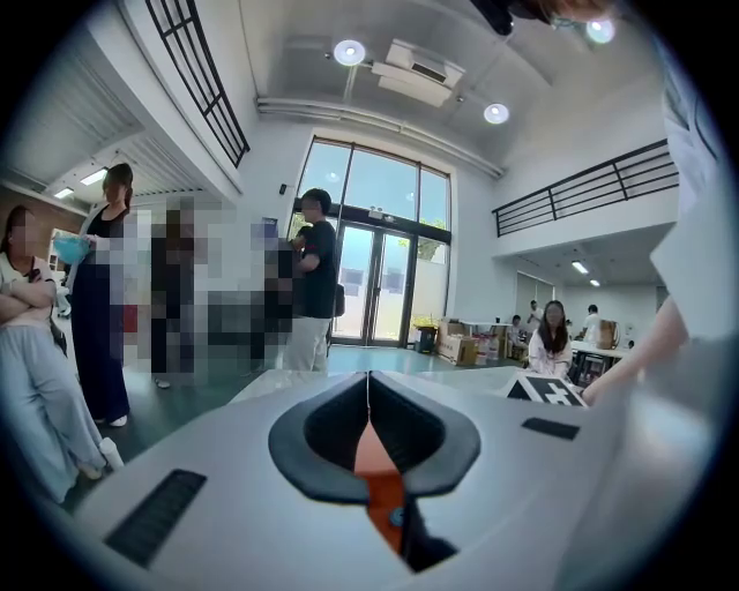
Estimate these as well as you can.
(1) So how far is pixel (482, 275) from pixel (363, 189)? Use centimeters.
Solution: 325.9 cm
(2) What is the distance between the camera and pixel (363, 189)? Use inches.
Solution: 129.6 in
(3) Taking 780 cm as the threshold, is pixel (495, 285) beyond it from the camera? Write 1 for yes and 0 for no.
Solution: 0
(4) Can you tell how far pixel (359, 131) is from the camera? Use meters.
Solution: 2.941 m
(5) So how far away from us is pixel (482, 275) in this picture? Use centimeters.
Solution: 360.6 cm
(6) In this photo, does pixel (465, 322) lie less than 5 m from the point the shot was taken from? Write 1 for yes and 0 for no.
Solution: 1
